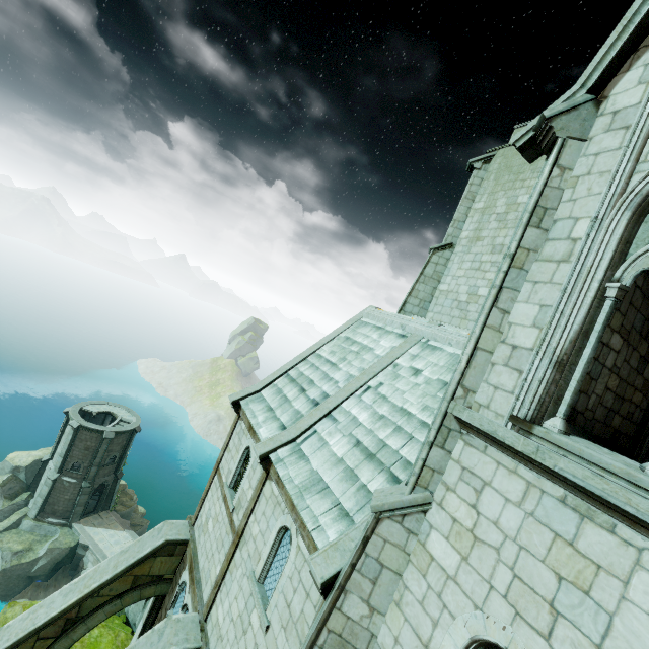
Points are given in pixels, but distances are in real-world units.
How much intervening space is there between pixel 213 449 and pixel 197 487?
9.34 m

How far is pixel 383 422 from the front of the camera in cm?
909

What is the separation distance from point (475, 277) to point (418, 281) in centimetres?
249

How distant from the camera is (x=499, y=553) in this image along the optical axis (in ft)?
14.1

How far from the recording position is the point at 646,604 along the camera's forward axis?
10.3 ft

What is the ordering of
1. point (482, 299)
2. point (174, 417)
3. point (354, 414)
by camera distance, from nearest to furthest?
point (354, 414), point (482, 299), point (174, 417)

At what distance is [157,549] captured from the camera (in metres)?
12.4

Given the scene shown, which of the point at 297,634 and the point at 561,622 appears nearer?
the point at 561,622

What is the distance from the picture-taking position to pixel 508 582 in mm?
4098

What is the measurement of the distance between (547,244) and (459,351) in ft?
17.9

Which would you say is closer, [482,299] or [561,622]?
[561,622]

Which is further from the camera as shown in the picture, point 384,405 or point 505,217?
point 505,217

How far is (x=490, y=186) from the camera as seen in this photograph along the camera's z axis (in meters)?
14.1

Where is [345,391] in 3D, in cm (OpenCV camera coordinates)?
(69, 225, 1084)

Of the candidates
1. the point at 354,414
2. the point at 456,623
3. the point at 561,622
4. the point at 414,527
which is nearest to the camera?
the point at 561,622

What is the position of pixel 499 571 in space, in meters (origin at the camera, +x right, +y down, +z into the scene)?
(2.27, 3.20, 4.21)

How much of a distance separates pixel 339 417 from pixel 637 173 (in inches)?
330

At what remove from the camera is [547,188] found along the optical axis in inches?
208

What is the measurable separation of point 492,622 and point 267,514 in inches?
263

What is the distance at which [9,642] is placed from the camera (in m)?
10.8

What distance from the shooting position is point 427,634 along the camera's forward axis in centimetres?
466

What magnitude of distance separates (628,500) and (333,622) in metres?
4.84

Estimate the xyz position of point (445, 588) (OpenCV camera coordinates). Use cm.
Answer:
(174, 380, 466)
